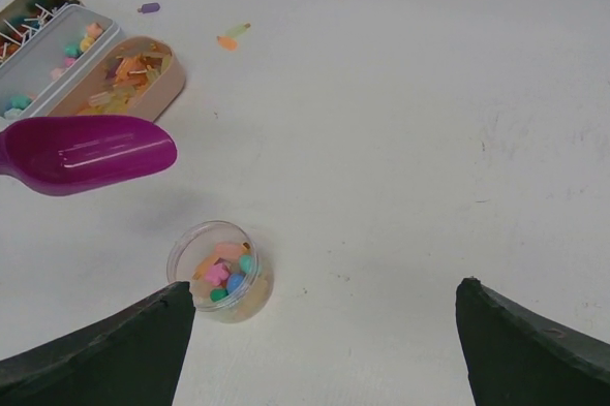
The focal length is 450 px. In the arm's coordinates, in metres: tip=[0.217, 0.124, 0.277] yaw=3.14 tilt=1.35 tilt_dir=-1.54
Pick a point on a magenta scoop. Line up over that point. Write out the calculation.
Magenta scoop: pixel (68, 155)
Spot straight below the gripper: (370, 392)
Error right in the image ≈ -0.206 m
Error up in the image ≈ 0.150 m
Image right, in the arm's axes = (cos(yaw), sin(yaw)) = (cos(3.14), sin(3.14)) = (-1.000, 0.002)
Image up, in the arm's axes = (-sin(yaw), cos(yaw)) = (-0.002, -1.000)
Move = error right * image right + error up * image up = -0.206 * (-1.000, 0.002) + 0.150 * (-0.002, -1.000) = (0.206, -0.150) m
Target = tip + move = (0.217, 0.124) + (0.206, -0.150) = (0.423, -0.026) m
Length of the move = sqrt(0.206^2 + (-0.150)^2) = 0.255 m
Lined up already (within 0.02 m)? 0.255 >= 0.02, so no
